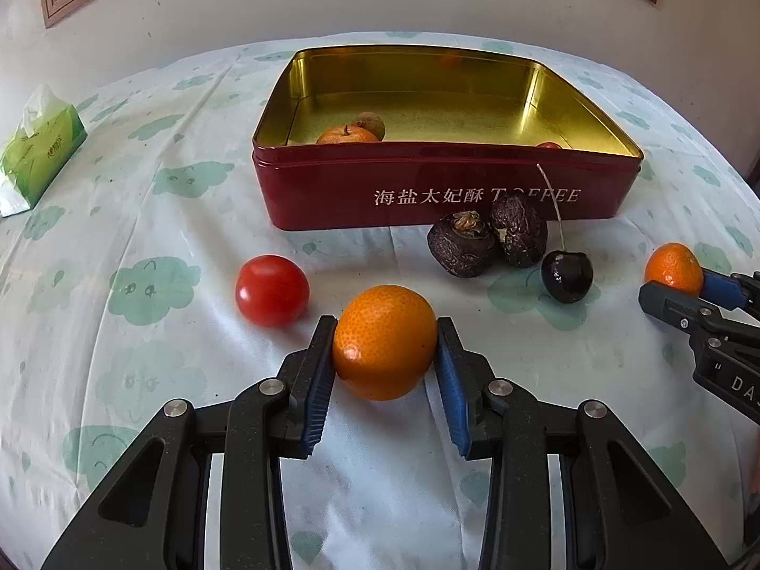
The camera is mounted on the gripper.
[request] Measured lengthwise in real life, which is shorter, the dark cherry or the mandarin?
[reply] The dark cherry.
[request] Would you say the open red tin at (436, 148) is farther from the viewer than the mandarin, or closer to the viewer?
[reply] Farther.
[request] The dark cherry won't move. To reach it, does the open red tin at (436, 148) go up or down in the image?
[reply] Down.
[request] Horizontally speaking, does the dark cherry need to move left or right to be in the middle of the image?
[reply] Left.
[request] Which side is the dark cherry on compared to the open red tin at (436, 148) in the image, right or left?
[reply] Right.
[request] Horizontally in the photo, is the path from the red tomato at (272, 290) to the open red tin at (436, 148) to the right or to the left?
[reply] Right.
